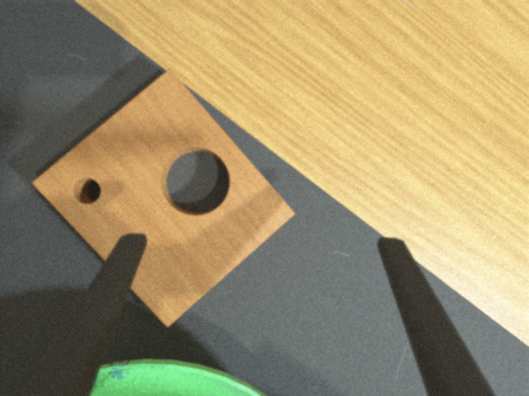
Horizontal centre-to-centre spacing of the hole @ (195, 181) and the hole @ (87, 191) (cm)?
4.4
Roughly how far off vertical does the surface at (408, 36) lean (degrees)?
90
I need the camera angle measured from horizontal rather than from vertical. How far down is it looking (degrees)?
84
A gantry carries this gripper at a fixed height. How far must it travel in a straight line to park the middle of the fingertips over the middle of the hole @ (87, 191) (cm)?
6.8
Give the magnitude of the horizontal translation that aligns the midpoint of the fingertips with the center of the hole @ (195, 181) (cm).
2.9
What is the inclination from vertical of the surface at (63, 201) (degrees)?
90
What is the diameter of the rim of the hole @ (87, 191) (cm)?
1.1
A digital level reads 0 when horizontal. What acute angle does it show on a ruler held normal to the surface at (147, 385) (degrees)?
55
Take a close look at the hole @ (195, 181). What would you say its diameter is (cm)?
2.9
